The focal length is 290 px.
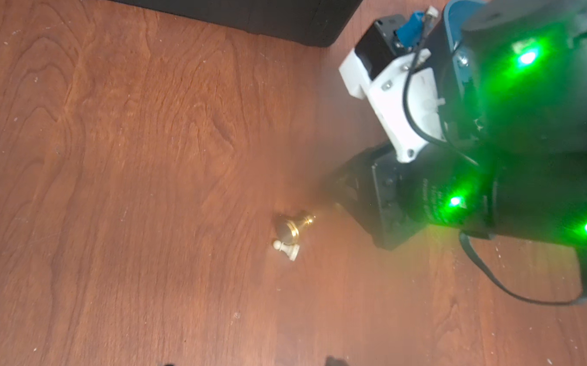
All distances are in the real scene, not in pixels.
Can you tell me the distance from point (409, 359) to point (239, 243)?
198 millimetres

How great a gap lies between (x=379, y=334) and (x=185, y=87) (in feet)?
1.019

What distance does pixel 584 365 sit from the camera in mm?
357

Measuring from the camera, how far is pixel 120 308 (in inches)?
8.68

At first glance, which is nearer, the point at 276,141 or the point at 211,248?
the point at 211,248

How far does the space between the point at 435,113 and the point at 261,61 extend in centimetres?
20.7

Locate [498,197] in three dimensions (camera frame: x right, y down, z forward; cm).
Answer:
(12.0, 0.9, 19.1)

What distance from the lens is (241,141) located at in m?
0.309

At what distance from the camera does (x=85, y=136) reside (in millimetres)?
256

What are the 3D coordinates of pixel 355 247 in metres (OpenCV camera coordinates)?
(0.062, 0.064, 0.311)

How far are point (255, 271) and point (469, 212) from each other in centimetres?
17.3

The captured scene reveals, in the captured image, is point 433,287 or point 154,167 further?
point 433,287

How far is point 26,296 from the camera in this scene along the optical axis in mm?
201

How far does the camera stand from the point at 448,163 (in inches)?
8.47

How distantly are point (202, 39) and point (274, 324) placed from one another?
301 mm

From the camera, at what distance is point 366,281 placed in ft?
0.995

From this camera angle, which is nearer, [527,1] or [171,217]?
[527,1]

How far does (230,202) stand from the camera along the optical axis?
0.926 ft

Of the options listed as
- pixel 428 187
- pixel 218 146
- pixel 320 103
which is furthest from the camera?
pixel 320 103

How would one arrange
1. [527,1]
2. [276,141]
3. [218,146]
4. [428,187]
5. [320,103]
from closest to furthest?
[527,1] < [428,187] < [218,146] < [276,141] < [320,103]

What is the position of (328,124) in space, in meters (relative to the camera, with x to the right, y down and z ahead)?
(0.039, -0.063, 0.353)

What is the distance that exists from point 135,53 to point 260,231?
22.3 centimetres

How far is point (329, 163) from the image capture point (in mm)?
335
